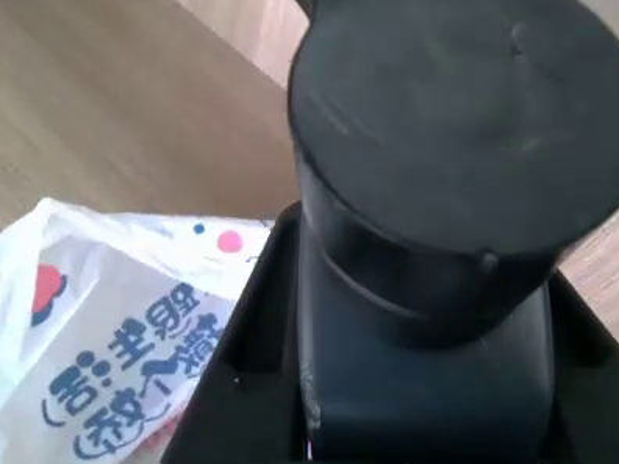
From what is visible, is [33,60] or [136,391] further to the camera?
[33,60]

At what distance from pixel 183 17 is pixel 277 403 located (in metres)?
0.493

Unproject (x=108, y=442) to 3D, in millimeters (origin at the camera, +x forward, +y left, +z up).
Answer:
(282, 110, -116)

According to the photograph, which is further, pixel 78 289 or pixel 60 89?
pixel 60 89

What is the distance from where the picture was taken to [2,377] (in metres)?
0.239

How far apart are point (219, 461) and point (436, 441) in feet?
0.098

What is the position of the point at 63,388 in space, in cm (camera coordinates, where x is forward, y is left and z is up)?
(27.4, 13.0, -8.3)

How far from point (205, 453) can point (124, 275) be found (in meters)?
0.236

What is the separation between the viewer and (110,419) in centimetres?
28.5

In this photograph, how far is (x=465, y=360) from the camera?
0.227 feet

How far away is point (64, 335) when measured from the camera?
27.0 centimetres

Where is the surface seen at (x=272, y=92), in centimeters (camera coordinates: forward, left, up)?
(46.7, 3.3, 12.7)

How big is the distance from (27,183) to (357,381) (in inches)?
14.88

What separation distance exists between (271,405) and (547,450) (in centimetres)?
4.3

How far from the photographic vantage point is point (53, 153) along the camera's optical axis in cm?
40.5

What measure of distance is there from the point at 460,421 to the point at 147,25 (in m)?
0.554

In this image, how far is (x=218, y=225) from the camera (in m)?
0.286

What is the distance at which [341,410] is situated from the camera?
68 millimetres

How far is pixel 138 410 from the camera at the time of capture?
293 mm

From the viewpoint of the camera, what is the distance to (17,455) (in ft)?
0.841

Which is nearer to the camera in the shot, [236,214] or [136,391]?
[136,391]
